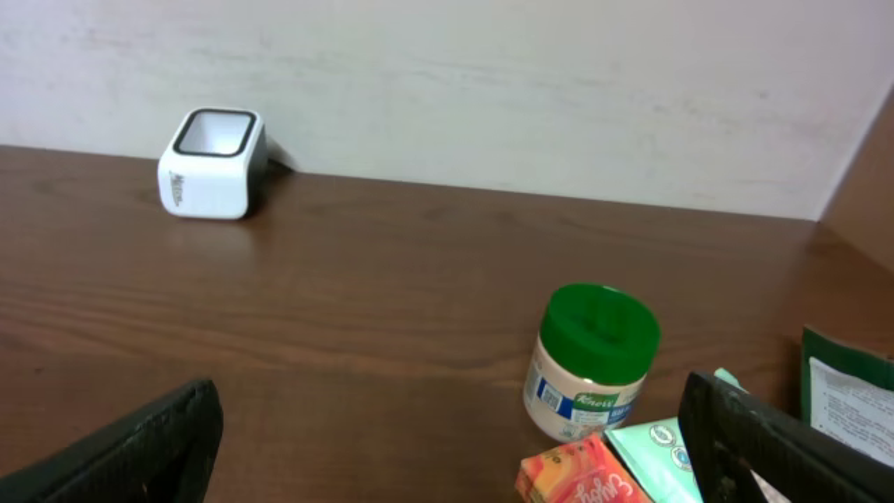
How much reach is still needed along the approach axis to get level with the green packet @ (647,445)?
Roughly 120 millimeters
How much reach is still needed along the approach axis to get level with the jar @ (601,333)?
Roughly 141 millimeters
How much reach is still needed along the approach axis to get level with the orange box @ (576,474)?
Roughly 94 millimeters
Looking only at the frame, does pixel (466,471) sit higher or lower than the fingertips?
Lower
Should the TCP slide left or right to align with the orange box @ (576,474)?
Right
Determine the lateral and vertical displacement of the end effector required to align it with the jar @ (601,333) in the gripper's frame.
Right 88 millimeters / down 77 millimeters
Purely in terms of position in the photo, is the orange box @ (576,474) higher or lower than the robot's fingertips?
Lower
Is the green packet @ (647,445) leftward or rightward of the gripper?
Right
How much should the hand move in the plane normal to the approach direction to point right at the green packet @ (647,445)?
Right 118 millimeters / down 140 millimeters
